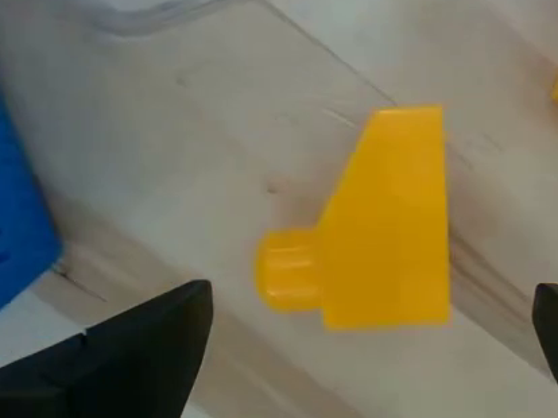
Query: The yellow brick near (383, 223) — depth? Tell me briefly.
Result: 122 millimetres, roughly.
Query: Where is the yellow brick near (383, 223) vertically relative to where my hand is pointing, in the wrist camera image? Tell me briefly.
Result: Shift 14 millimetres up to line up.
